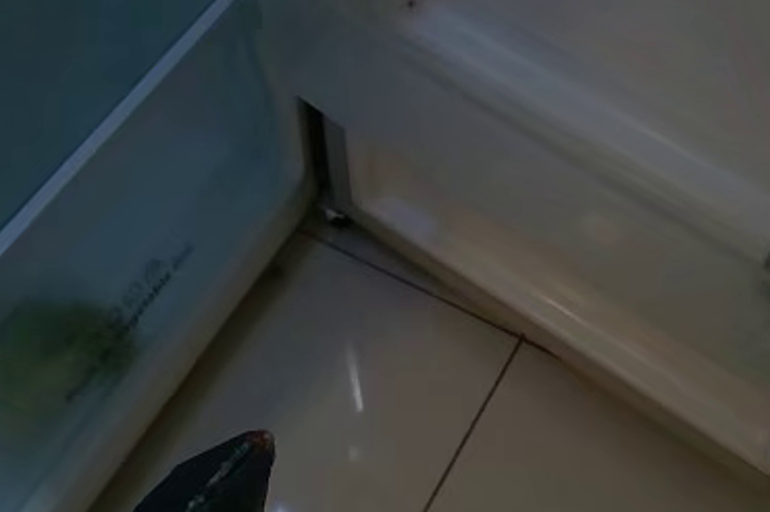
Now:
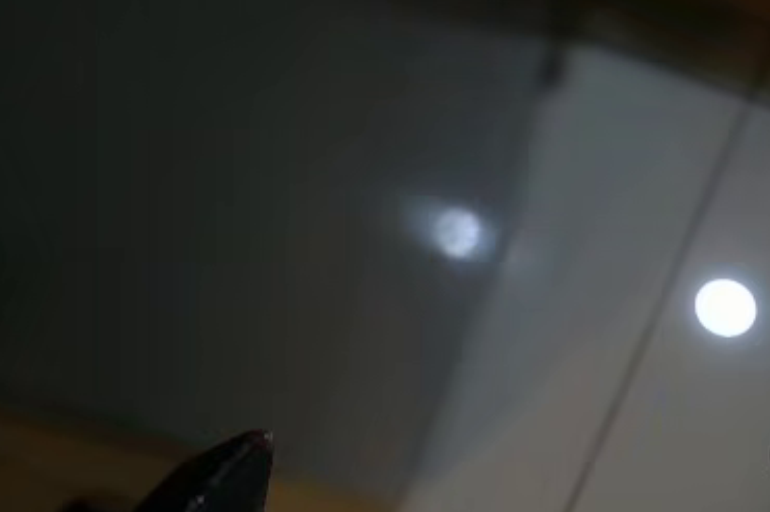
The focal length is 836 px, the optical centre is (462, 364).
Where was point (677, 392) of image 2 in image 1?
out of view
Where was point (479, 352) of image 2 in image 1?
out of view
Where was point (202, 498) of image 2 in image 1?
on the gripper
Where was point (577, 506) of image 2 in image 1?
out of view
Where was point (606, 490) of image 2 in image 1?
out of view
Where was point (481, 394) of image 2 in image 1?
out of view
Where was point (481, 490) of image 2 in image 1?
out of view
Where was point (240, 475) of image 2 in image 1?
on the gripper
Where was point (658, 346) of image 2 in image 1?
out of view
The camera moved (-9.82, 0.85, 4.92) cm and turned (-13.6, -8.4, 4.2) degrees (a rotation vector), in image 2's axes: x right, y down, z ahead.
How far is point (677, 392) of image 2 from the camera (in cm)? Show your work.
Same point in image 1: out of view, so can't triangulate
Depth: about 70.3 cm
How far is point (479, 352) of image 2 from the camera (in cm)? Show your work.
Same point in image 1: out of view, so can't triangulate
Depth: about 71.8 cm
